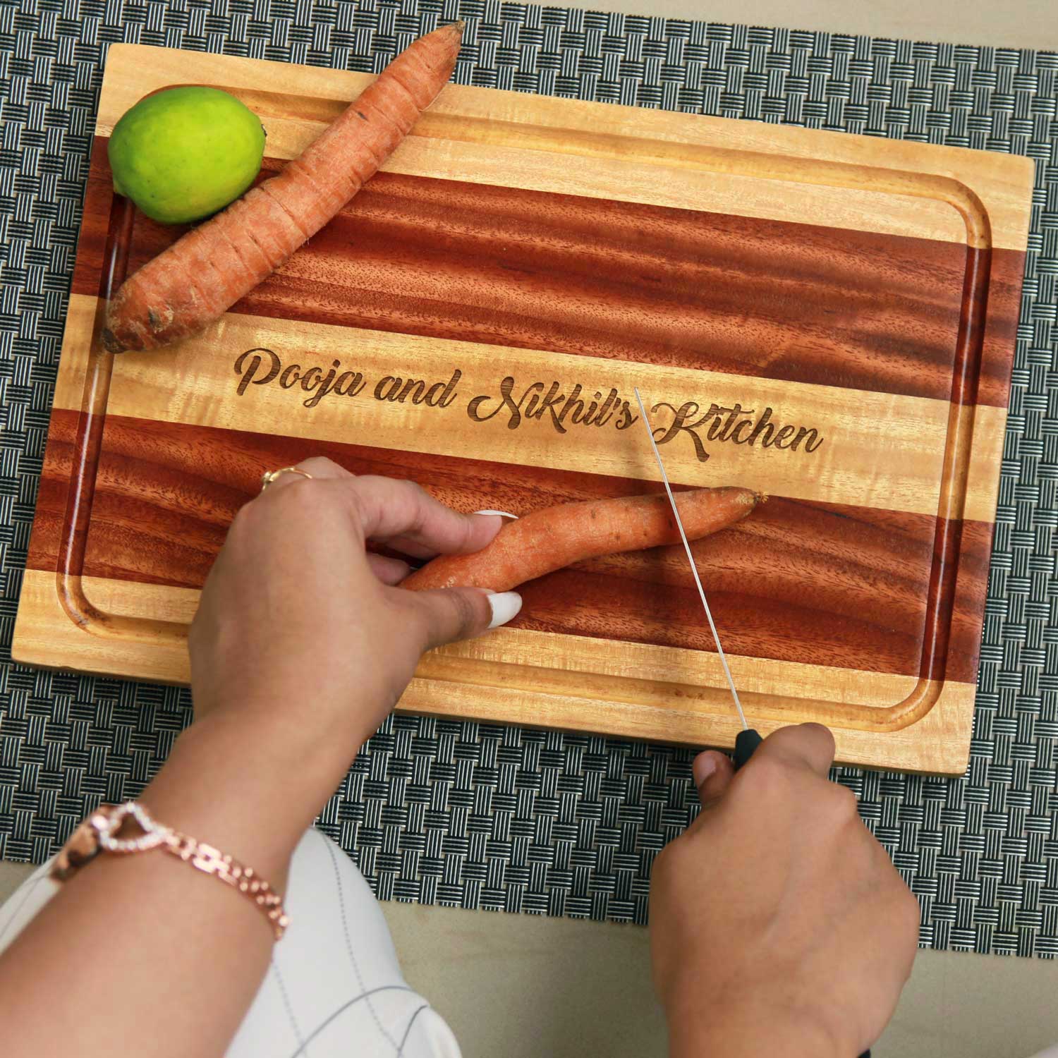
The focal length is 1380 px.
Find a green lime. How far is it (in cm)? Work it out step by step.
Position in the image: (185, 152)
Edges: (113, 173), (264, 130)
Size in the image = √((264 - 113)² + (173 - 130)²) = 157 px
True size ≈ 5.5 cm
Depth = focal length × true size / size in the image = 1380 × 5.5 / 157 = 48.3 cm
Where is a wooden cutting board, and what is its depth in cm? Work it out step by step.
Position in the image: (539, 378)
Edges: (65, 370), (998, 429)
Size in the image = √((998 - 65)² + (429 - 370)²) = 935 px
True size ≈ 35.3 cm
Depth = focal length × true size / size in the image = 1380 × 35.3 / 935 = 52.1 cm
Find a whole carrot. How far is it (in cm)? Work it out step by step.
Position in the image: (277, 207)
Edges: (109, 349), (461, 38)
Size in the image = √((461 - 109)² + (349 - 38)²) = 470 px
True size ≈ 17.3 cm
Depth = focal length × true size / size in the image = 1380 × 17.3 / 470 = 50.8 cm
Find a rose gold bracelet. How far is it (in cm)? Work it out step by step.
Position in the image: (169, 843)
Edges: (74, 831), (281, 901)
Size in the image = √((281 - 74)² + (901 - 831)²) = 219 px
True size ≈ 6.0 cm
Depth = focal length × true size / size in the image = 1380 × 6.0 / 219 = 37.8 cm
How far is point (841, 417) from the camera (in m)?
0.520
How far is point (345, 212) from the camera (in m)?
0.521
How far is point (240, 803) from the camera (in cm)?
38.8
